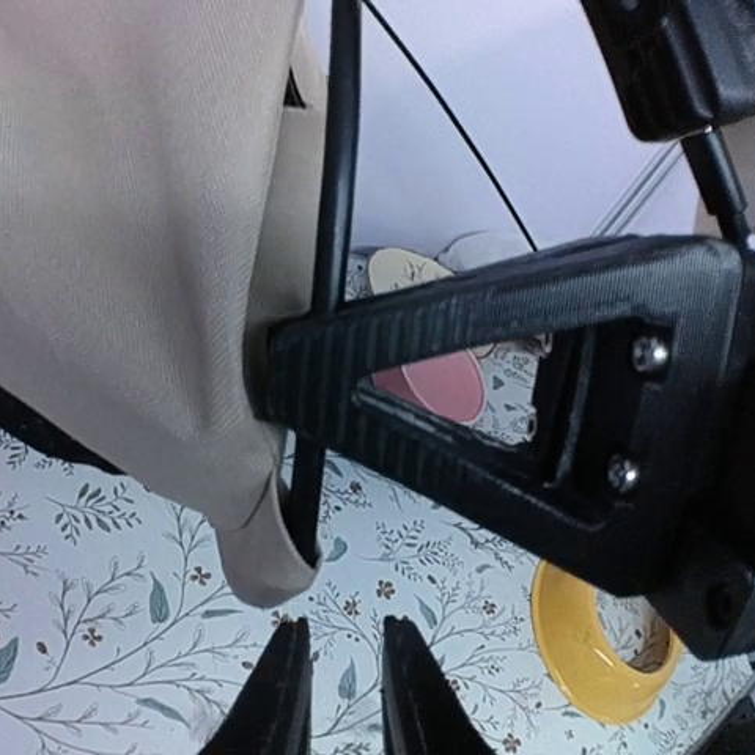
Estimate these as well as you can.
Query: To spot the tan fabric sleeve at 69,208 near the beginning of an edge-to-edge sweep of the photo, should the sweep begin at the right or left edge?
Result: Left.
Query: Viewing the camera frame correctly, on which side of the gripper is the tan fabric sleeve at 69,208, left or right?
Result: Left.
